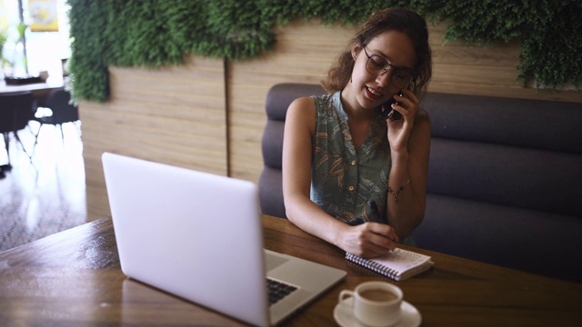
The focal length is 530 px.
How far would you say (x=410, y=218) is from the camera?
1723 mm

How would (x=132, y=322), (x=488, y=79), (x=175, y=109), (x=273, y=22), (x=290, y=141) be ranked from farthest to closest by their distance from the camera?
(x=175, y=109)
(x=273, y=22)
(x=488, y=79)
(x=290, y=141)
(x=132, y=322)

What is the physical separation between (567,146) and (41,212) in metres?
3.89

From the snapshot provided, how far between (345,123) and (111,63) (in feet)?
7.56

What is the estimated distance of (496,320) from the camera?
1.05 meters

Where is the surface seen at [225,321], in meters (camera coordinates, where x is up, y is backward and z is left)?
(-0.30, -1.01, 0.12)

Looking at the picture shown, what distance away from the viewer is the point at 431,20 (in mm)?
2383

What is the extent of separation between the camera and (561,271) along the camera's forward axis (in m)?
2.04

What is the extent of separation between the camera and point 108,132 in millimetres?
3785

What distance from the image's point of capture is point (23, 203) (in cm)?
460

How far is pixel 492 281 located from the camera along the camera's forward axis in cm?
122

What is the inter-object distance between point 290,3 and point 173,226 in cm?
199

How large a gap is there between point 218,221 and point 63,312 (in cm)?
41

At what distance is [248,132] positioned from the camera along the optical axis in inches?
125

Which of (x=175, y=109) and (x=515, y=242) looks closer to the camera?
(x=515, y=242)

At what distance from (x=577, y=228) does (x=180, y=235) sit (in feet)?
5.39

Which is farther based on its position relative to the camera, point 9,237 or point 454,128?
point 9,237

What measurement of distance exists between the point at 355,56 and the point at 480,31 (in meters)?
0.82

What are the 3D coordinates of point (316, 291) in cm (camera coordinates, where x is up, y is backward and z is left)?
(-27, -113, -5)

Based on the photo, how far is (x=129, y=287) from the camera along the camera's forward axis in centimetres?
117

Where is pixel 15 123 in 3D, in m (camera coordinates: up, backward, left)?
(0.40, -5.36, 2.76)

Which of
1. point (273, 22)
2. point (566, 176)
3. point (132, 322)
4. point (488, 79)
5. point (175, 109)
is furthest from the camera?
point (175, 109)
